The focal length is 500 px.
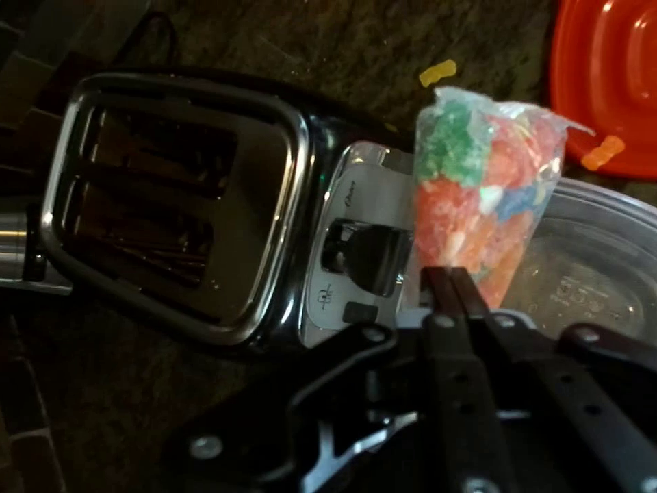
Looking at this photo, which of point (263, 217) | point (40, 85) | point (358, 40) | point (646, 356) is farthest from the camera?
point (40, 85)

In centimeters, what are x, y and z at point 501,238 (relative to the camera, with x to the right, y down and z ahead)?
(6.2, -0.3, 17.6)

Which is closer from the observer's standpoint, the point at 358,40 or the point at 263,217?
the point at 263,217

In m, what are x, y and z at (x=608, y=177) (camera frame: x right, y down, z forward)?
(0.186, -0.046, 0.326)

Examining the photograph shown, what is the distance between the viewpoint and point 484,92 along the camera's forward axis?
1.242 ft

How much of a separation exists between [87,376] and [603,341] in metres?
0.62

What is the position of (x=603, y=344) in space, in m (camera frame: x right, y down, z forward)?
(0.063, 0.023, 0.113)

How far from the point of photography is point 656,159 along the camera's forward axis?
305mm

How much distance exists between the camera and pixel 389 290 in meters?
0.26

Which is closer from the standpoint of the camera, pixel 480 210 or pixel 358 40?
pixel 480 210

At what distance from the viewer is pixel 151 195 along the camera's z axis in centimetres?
29.6

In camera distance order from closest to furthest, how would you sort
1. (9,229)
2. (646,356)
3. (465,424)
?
(465,424) → (646,356) → (9,229)

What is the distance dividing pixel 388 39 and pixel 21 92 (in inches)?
17.80

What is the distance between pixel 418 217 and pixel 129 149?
0.865 ft

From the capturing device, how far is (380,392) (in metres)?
0.12

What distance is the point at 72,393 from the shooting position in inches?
24.70

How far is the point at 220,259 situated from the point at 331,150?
79 millimetres

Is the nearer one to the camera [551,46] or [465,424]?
[465,424]

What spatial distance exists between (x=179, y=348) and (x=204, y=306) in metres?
0.30

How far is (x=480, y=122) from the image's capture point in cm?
16.7

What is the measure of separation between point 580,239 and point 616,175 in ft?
0.16

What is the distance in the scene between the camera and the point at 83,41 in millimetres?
604

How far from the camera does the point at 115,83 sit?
1.054 feet
